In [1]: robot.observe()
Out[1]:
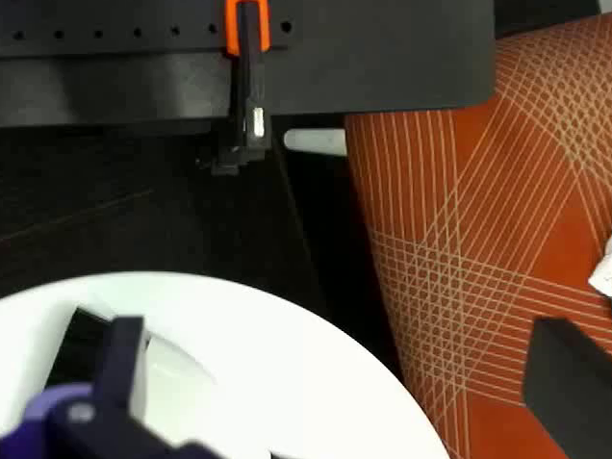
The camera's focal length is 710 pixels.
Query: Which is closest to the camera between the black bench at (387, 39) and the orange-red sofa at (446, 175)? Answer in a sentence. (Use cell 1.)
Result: Between the black bench at (387, 39) and the orange-red sofa at (446, 175), the lens is nearest to the black bench.
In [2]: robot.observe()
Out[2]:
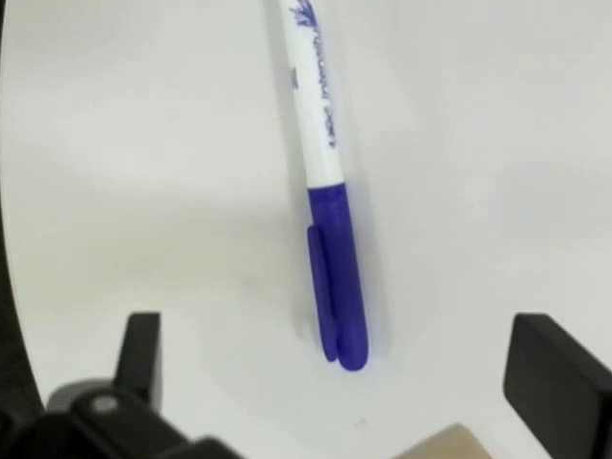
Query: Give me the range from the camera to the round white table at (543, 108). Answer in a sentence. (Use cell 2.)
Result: Seen from the camera, the round white table at (543, 108) lies at a depth of 213 millimeters.
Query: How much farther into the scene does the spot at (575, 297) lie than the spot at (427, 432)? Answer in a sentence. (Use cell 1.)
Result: The depth gap between the spot at (427, 432) and the farther spot at (575, 297) is 209 millimeters.
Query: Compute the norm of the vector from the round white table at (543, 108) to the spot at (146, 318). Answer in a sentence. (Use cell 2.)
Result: The actual distance between the round white table at (543, 108) and the spot at (146, 318) is close to 130 millimeters.
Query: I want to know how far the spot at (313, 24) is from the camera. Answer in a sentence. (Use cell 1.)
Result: In camera coordinates, the spot at (313, 24) has a depth of 492 millimeters.
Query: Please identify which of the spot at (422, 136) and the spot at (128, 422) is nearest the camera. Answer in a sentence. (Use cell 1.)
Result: From the camera's viewpoint, the closer of the spot at (422, 136) and the spot at (128, 422) is the spot at (128, 422).
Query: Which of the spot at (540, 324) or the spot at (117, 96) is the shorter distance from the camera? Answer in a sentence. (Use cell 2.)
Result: Of the spot at (540, 324) and the spot at (117, 96), the camera is closer to the spot at (540, 324).
